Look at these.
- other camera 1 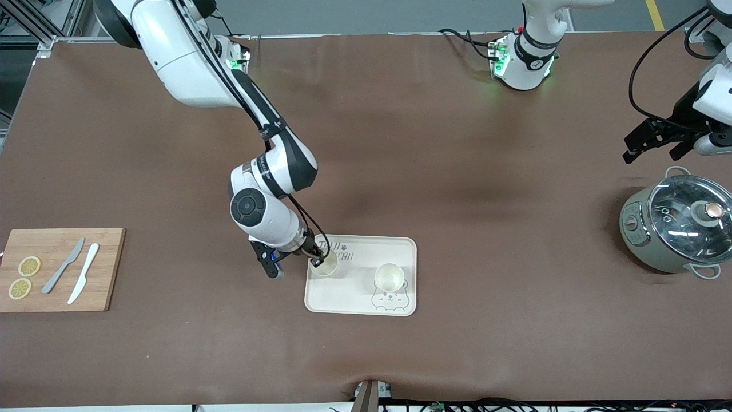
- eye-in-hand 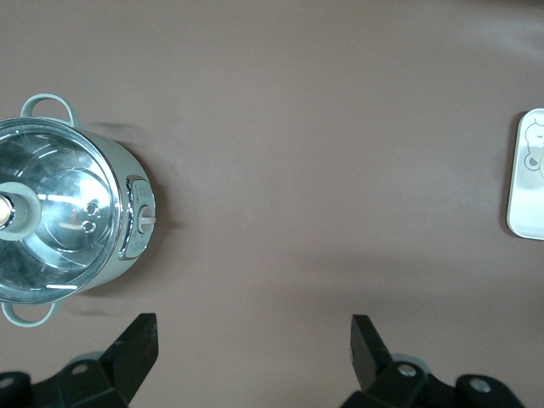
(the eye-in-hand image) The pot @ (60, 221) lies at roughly 50.7 cm from the camera.
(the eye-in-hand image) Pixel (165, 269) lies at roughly 55.4 cm from the camera.
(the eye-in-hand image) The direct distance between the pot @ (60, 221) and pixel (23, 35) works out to 32.7 cm.
